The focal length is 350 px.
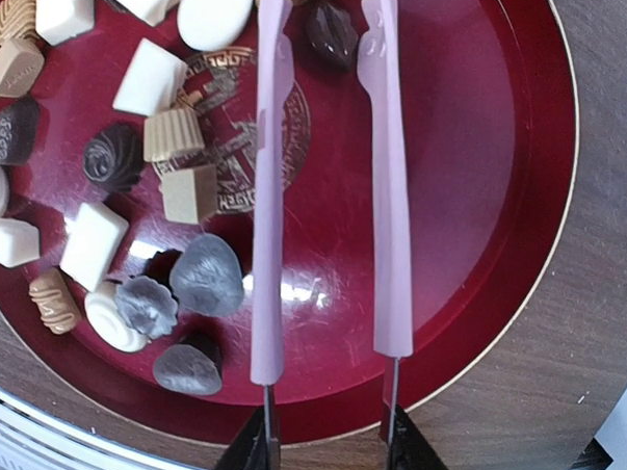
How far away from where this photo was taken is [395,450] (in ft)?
0.233

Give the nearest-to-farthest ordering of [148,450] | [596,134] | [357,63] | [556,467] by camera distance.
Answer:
[357,63] → [596,134] → [148,450] → [556,467]

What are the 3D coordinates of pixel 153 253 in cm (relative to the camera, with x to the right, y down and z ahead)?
(-7.3, 0.8, 14.9)

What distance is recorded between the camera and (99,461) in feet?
0.634

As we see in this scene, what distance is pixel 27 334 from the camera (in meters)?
0.136

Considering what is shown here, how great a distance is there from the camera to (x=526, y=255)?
0.143 metres

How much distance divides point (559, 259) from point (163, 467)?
28.6 centimetres

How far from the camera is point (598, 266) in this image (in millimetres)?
168

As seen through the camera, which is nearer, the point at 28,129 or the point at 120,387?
the point at 28,129

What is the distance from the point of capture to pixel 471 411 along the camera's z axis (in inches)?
7.49

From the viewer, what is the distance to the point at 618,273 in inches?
6.73

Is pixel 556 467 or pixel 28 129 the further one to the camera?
pixel 556 467

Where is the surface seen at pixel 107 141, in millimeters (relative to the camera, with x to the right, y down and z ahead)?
(-82, -37, 121)

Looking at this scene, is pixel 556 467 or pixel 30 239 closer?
pixel 30 239

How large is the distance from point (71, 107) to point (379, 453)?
261mm

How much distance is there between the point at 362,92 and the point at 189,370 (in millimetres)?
144

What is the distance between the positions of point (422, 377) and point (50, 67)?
23.5 cm

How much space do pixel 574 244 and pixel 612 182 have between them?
0.047 m

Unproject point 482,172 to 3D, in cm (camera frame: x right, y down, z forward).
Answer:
(7.7, -2.9, 14.7)

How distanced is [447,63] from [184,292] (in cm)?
14.7

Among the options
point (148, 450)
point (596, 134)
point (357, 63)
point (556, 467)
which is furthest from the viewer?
point (556, 467)

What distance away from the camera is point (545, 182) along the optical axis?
0.136 metres

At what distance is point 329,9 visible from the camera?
0.123m
